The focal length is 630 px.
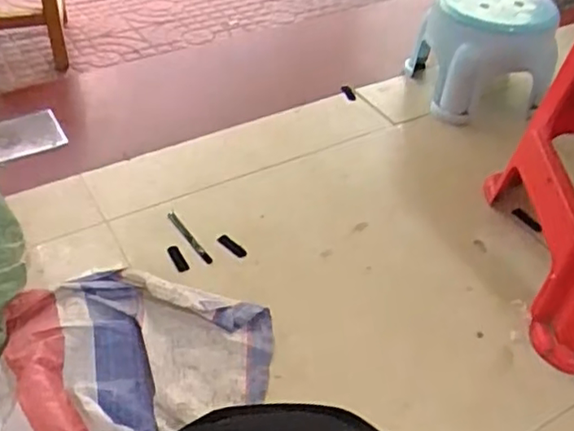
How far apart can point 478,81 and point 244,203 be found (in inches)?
22.54

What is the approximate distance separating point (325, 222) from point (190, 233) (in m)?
0.224

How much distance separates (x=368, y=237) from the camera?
102.9 centimetres

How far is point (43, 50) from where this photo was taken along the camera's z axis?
134.0cm

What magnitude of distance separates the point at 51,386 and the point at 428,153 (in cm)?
82.2

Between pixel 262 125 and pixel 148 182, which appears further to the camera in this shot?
pixel 262 125

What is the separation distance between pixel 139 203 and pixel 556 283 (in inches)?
25.35

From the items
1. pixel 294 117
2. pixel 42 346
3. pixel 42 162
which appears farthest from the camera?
pixel 294 117

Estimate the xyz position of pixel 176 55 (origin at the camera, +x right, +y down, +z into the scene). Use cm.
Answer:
(-27.0, -39.0, 151.5)

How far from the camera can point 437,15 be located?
1.314m

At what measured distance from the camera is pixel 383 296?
3.062 ft

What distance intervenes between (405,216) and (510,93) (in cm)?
41.3

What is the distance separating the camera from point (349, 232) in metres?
1.030

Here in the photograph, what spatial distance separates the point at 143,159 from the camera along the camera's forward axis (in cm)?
110.3

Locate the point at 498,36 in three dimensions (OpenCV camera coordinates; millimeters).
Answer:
(419, -355, 1250)

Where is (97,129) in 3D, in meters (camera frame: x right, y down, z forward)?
(-0.391, -0.178, 1.278)

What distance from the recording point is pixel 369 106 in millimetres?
1322

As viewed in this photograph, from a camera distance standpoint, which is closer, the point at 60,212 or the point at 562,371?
the point at 562,371

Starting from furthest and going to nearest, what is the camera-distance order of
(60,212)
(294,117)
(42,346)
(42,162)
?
(294,117)
(42,162)
(60,212)
(42,346)

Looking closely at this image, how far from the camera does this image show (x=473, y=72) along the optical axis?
127.0 centimetres

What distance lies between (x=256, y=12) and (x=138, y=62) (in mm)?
435

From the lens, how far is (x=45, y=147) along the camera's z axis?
3.618 ft

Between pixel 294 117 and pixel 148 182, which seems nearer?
pixel 148 182
